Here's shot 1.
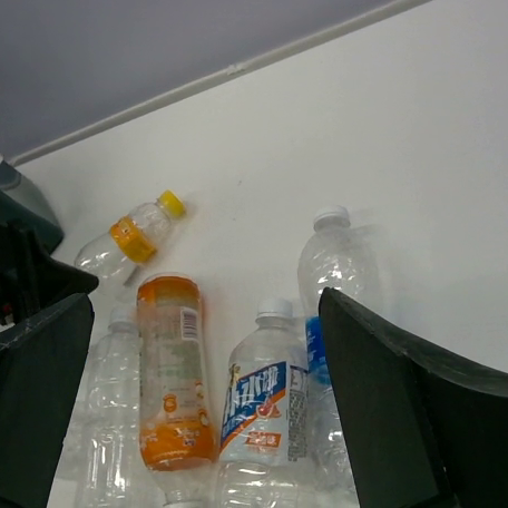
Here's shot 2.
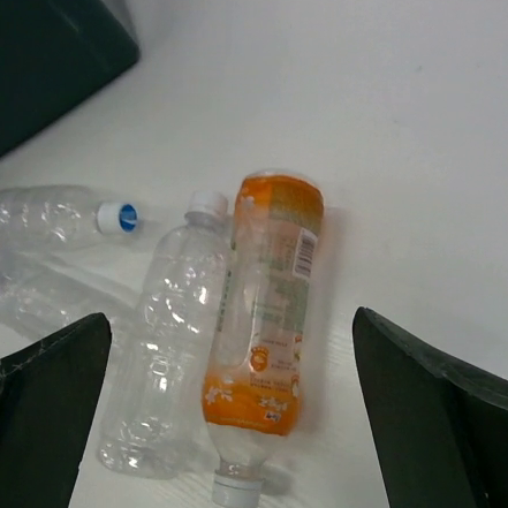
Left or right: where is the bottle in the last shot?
Left
